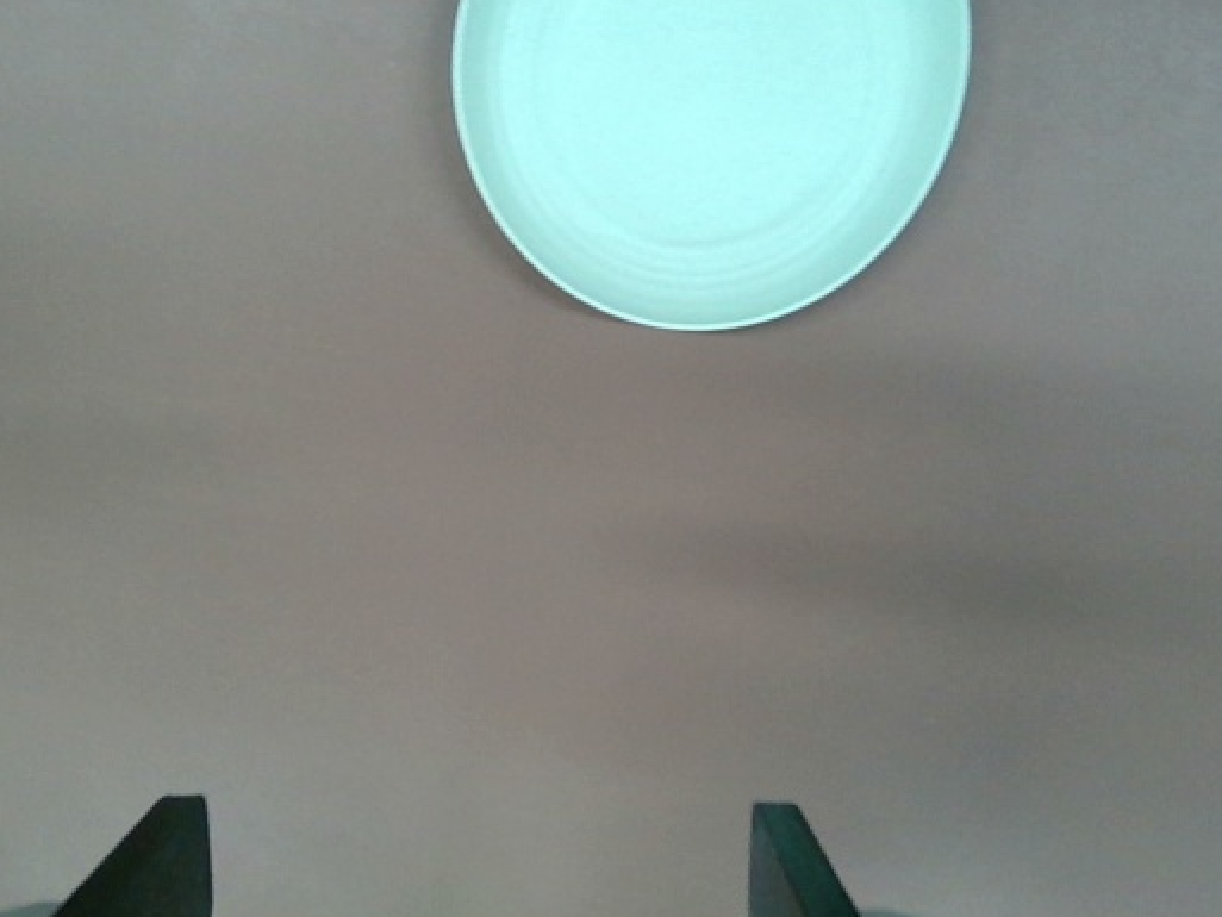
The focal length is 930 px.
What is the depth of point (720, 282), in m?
0.453
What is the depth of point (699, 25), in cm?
41.8
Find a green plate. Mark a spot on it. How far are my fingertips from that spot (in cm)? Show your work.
Where the fingertips would meet: pixel (488, 822), depth ≈ 16.4 cm
Green plate: pixel (713, 113), depth ≈ 43.1 cm
Ahead = object depth - fingertip depth = 43.1 - 16.4 = 26.7 cm
Right of the fingertips ≈ 8.8 cm
Down from the fingertips ≈ -23.5 cm
Distance = sqrt(ahead^2 + right^2 + down^2) = sqrt(26.7^2 + 8.8^2 + (-23.5)^2) = 36.6 cm
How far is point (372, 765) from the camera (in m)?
0.582
